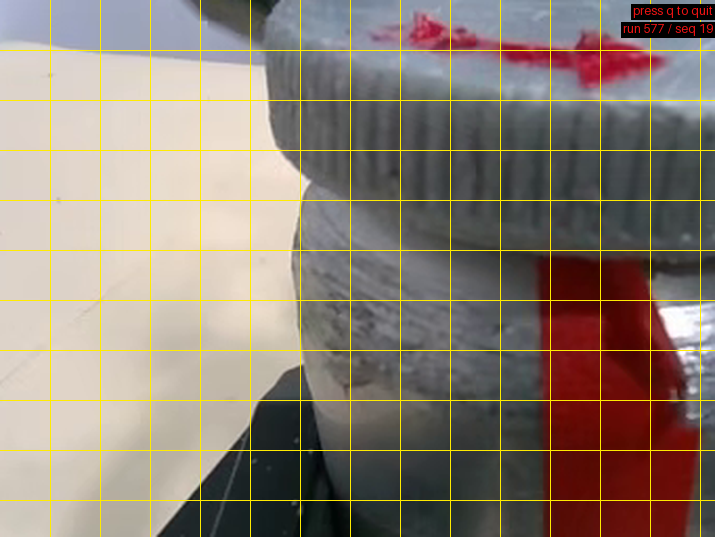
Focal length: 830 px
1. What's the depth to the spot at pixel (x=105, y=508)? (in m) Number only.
0.301
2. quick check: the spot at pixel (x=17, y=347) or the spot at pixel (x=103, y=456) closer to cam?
spot at pixel (x=103, y=456)
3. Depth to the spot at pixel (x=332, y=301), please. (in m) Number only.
0.061
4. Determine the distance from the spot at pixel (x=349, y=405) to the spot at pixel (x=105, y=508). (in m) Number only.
0.266
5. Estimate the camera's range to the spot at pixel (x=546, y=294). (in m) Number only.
0.052
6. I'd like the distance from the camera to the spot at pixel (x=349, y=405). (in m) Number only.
0.062
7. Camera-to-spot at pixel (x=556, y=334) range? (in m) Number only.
0.052
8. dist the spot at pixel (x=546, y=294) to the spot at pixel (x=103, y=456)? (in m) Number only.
0.303
